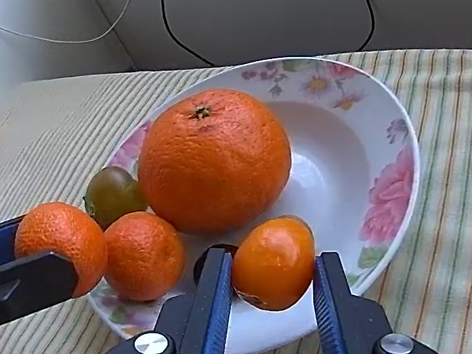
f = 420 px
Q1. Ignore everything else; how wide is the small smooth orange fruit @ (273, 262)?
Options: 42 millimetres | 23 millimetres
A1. 23 millimetres

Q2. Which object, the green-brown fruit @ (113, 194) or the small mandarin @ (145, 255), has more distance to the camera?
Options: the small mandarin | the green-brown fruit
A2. the green-brown fruit

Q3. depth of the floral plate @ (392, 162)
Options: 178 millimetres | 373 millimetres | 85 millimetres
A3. 178 millimetres

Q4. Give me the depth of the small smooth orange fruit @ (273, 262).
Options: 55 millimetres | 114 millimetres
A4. 114 millimetres

